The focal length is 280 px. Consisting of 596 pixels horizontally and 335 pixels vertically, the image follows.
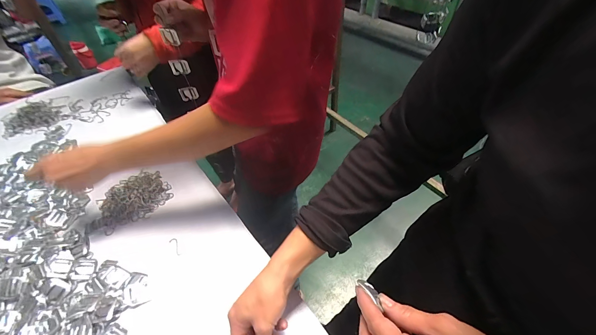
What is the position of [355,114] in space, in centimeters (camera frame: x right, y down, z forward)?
(41.2, -37.8, 198.1)

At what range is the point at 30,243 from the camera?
17.95 inches

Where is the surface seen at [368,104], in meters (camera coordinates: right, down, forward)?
(0.529, -0.473, 2.088)

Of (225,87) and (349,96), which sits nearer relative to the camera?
(225,87)

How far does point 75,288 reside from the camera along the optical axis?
422 millimetres

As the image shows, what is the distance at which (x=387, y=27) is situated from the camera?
254.8 centimetres

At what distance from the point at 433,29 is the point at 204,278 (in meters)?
0.990

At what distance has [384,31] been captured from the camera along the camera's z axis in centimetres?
253.2

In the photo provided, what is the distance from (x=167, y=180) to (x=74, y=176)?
17.1cm

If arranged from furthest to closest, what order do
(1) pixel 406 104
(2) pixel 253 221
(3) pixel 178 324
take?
(2) pixel 253 221
(3) pixel 178 324
(1) pixel 406 104

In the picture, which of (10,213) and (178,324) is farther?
(10,213)

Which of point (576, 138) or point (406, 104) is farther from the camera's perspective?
point (406, 104)

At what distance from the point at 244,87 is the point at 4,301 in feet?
1.547

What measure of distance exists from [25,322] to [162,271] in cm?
17.6

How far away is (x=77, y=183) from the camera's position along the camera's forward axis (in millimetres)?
413

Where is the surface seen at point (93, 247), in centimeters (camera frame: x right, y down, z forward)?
(-34.5, 13.4, 46.9)

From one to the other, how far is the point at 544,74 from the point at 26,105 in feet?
3.403

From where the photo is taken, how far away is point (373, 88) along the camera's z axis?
2.198 meters

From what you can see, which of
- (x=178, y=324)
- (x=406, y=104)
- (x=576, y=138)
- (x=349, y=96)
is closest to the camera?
(x=576, y=138)

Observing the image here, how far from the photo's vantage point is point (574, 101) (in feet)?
0.518

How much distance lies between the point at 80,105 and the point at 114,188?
1.240 feet

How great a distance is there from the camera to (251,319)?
0.318 meters

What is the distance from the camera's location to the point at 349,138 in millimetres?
1813
